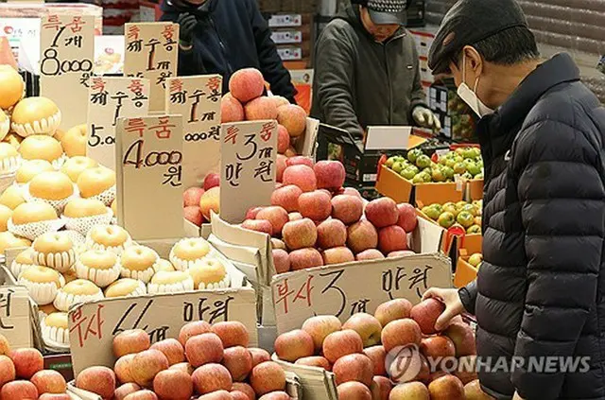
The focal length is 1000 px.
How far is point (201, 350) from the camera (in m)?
2.285
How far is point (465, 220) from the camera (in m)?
4.406
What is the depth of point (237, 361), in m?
2.311
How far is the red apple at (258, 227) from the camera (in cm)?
285.9
